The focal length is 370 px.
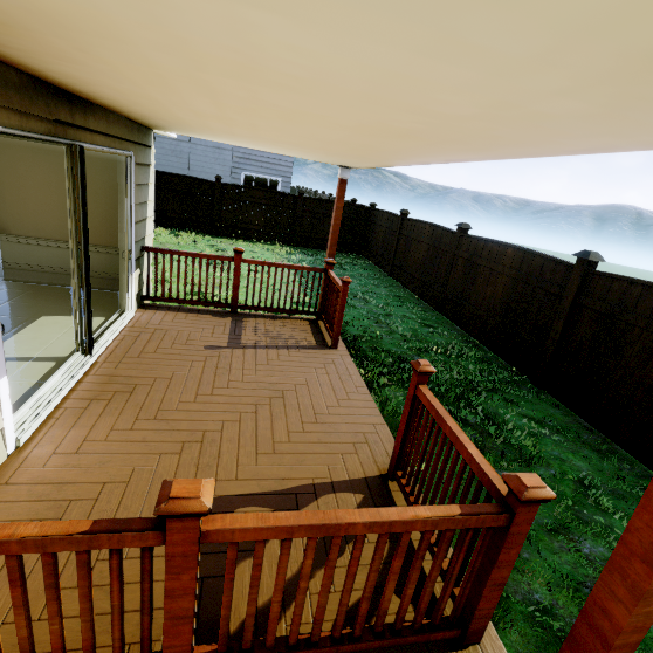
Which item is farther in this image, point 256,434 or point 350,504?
point 256,434

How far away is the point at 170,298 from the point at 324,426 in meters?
3.53

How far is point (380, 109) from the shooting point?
1.68 metres

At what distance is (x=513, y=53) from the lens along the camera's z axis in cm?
87

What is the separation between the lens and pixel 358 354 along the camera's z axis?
20.3 ft

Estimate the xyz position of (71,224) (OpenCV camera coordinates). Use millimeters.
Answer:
(-2340, -950, 3511)

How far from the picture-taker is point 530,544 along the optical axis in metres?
3.08

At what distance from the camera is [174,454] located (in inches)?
116

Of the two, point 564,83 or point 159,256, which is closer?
point 564,83

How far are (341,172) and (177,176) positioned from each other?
10287 mm

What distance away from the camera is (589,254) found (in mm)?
5238

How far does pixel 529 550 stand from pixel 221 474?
8.32 feet

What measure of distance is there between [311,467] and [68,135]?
3.34m

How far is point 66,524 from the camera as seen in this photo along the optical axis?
1.33m

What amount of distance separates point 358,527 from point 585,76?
5.42 feet

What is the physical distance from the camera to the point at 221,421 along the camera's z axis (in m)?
3.41

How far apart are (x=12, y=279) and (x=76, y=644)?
5826 millimetres

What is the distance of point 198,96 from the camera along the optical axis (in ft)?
7.20

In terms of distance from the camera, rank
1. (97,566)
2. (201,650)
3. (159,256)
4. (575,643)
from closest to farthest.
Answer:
(575,643)
(201,650)
(97,566)
(159,256)

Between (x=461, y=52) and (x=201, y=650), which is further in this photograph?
(x=201, y=650)

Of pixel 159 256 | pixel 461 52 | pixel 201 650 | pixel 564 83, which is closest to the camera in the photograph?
pixel 461 52

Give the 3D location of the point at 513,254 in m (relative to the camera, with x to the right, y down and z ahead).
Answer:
(3.52, -1.36, 6.89)

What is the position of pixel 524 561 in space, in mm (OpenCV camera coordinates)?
(1561, 1836, 2934)
